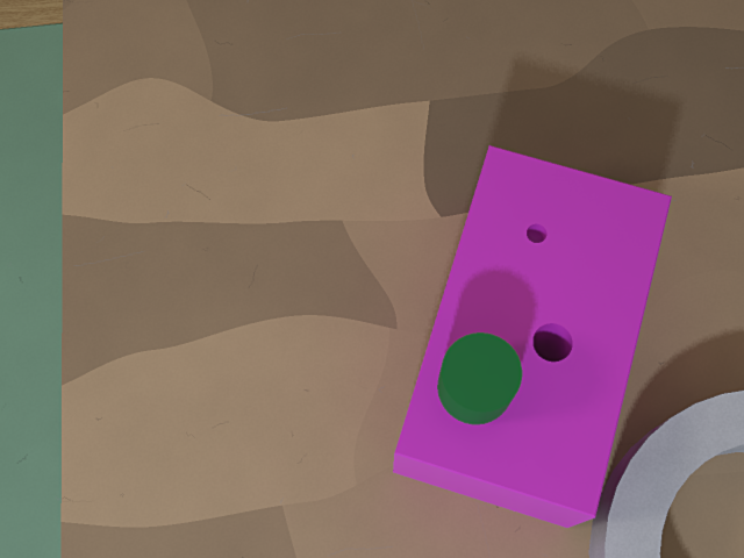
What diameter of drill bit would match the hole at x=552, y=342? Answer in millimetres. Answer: ~12 mm
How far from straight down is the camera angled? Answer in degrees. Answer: ~18°
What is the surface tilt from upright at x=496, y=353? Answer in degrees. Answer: ~90°
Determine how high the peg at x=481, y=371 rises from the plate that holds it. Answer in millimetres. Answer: ~21 mm
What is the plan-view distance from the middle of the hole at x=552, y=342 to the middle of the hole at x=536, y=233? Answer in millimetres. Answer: ~36 mm
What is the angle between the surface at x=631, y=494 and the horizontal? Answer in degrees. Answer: ~0°
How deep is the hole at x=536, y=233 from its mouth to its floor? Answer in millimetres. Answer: ~6 mm
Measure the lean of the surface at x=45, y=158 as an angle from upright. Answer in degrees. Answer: ~90°
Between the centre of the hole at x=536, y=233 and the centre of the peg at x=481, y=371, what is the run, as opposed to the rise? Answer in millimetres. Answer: ~54 mm
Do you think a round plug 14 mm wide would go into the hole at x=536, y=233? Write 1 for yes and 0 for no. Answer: 0
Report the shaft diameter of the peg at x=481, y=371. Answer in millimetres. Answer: ~23 mm
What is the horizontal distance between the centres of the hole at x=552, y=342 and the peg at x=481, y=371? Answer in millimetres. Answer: ~28 mm
